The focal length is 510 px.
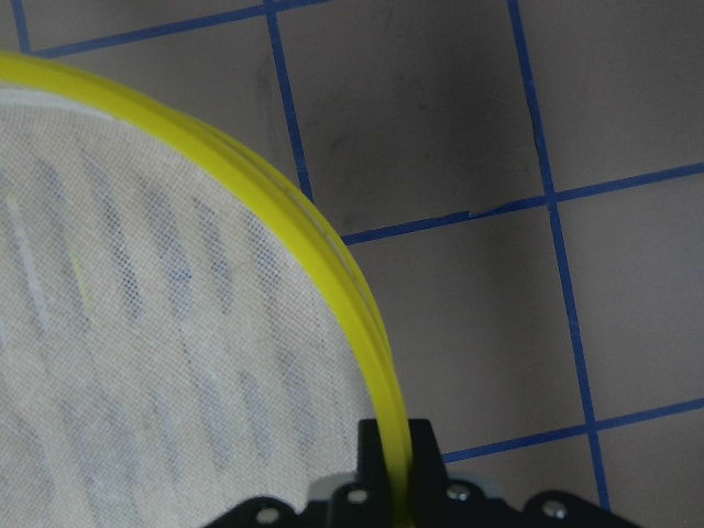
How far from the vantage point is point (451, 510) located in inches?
4.19

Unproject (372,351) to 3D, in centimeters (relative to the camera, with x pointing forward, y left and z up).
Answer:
(12.3, -0.3, -2.2)

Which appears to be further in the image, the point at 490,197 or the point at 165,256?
the point at 490,197

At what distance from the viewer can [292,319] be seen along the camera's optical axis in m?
0.149

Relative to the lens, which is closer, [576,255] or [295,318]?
[295,318]

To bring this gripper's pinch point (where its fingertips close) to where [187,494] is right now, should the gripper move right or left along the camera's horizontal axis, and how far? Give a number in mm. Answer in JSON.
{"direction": "left", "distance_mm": 67}

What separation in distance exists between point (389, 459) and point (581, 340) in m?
0.443

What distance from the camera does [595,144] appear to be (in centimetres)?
50.4

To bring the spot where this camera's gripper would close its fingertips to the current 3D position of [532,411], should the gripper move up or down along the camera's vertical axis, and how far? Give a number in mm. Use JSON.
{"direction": "down", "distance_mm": 93}

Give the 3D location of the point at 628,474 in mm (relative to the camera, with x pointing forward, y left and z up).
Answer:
(520, -278, -220)

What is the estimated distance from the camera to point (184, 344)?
15.6cm

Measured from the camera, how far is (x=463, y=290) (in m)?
0.508

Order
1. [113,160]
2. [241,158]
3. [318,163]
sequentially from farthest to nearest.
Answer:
[318,163], [113,160], [241,158]

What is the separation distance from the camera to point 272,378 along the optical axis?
156 millimetres

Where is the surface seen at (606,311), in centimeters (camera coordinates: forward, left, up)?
(51.2, -25.0, -5.2)

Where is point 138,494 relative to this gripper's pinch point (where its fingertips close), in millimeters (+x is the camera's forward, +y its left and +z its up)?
(9, 84, -18)

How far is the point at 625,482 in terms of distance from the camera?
1.708 ft

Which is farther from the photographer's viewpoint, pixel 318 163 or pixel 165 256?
pixel 318 163

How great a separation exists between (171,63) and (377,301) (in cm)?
30.8

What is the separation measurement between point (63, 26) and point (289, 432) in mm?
507

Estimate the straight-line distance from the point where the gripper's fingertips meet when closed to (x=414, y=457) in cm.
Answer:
2.7

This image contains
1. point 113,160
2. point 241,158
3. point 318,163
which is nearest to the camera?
point 241,158

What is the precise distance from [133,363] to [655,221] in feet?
1.685

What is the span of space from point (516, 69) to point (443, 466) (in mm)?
462

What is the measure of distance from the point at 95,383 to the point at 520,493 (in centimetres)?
48.0

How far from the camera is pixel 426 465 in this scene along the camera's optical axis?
0.128 meters

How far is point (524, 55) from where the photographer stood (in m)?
0.499
